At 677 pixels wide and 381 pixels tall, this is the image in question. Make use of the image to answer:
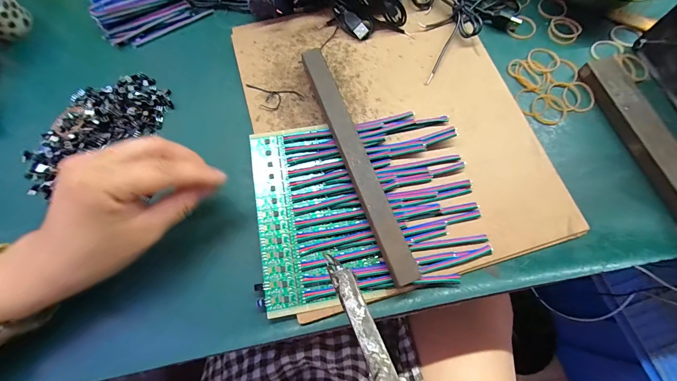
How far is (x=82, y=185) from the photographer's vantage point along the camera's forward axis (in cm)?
16.8

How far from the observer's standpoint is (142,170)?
0.612 ft

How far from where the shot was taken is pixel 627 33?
0.317 meters

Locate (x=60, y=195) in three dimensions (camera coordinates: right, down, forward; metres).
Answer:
(-0.164, 0.003, 0.170)

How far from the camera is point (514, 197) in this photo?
0.845ft

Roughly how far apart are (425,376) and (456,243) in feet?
0.675

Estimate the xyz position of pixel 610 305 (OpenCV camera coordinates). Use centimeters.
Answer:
(59.9, 25.4, 63.8)

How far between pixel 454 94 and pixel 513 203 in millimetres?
122

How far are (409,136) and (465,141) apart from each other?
0.053m

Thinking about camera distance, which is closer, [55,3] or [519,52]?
[519,52]

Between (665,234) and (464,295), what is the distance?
0.187 m

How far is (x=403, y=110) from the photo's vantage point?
11.47 inches

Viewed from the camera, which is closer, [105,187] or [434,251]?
[105,187]

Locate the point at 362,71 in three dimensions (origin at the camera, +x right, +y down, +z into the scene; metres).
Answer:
(0.025, -0.126, 0.308)

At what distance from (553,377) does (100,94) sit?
126.2 cm

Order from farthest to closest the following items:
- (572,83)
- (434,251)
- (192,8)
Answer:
(192,8), (572,83), (434,251)

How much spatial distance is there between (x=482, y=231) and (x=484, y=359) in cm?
20.7

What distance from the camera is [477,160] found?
0.888 feet

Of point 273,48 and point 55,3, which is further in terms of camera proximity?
point 55,3

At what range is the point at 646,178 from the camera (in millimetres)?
262

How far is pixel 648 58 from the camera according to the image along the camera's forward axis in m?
0.301

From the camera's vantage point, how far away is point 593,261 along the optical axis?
244 mm

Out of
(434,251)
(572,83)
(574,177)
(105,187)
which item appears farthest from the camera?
(572,83)
